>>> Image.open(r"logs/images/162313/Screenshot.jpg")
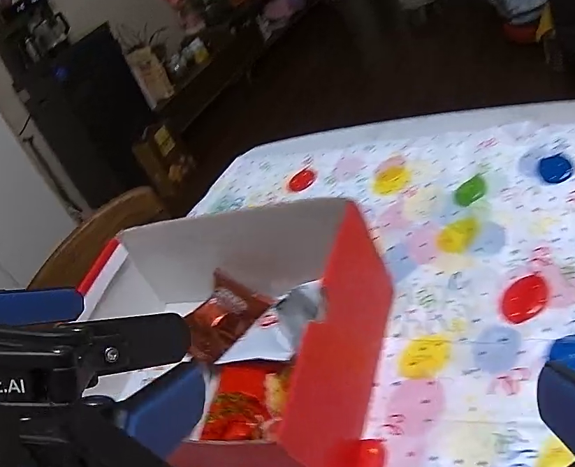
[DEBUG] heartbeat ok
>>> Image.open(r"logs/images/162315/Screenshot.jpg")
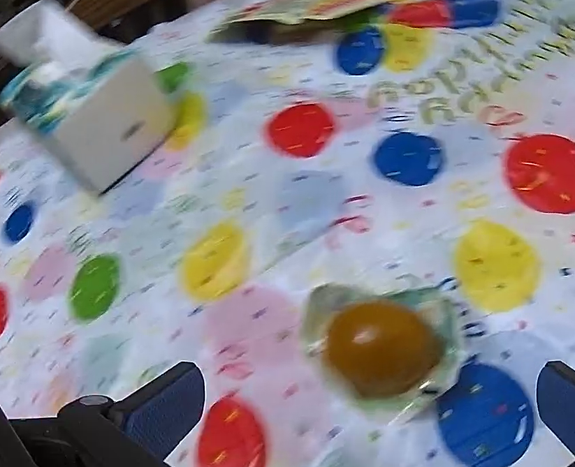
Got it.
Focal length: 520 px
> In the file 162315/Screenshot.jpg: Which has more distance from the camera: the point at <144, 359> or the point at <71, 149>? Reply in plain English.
When the point at <71, 149> and the point at <144, 359> are compared by camera distance, the farther is the point at <71, 149>.
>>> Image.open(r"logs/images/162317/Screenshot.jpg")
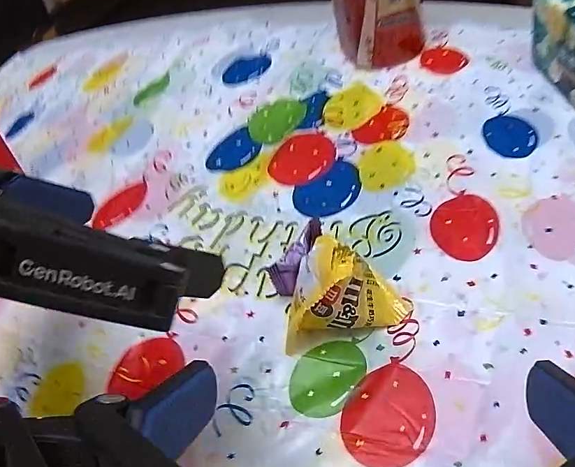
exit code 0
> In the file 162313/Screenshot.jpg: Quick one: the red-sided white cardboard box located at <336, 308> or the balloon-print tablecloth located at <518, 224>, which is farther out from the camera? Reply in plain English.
When the balloon-print tablecloth located at <518, 224> and the red-sided white cardboard box located at <336, 308> are compared by camera distance, the farther is the balloon-print tablecloth.
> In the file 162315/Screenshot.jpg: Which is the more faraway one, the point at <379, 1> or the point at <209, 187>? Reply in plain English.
Of the point at <379, 1> and the point at <209, 187>, the camera is farther from the point at <379, 1>.
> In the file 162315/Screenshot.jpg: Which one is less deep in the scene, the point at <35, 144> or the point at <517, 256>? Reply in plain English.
Measured from the camera, the closer of the point at <35, 144> and the point at <517, 256> is the point at <517, 256>.
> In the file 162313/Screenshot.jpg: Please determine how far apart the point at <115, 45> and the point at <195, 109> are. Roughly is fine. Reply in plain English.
The point at <115, 45> and the point at <195, 109> sit about 0.7 metres from each other.
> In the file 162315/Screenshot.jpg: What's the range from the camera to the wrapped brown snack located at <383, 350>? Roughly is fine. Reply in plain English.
Along the camera's viewing axis, the wrapped brown snack located at <383, 350> is 0.2 metres out.
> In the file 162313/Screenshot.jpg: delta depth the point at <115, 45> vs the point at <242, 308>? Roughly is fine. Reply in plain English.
Compared with the point at <242, 308>, the point at <115, 45> is farther from the lens by 1.8 metres.
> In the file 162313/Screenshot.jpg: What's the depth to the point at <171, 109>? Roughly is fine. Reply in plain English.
The range from the camera to the point at <171, 109> is 2.7 metres.
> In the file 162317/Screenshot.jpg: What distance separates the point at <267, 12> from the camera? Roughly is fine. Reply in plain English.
The z-distance from the camera to the point at <267, 12> is 0.5 metres.
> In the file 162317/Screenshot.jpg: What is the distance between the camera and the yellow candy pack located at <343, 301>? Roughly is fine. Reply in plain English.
The estimated depth of the yellow candy pack located at <343, 301> from the camera is 0.2 metres.
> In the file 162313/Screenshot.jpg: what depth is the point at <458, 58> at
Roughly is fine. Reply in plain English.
The point at <458, 58> appears at a camera distance of 2.4 metres.
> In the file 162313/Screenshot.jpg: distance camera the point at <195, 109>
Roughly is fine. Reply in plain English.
The point at <195, 109> sits 2.8 metres from the camera.
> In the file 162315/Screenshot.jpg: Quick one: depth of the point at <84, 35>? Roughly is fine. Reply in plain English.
Measured from the camera, the point at <84, 35> is 0.3 metres away.
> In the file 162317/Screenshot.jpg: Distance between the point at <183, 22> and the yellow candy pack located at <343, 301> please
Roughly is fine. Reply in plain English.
The yellow candy pack located at <343, 301> lies at a distance from the point at <183, 22> of about 0.5 metres.
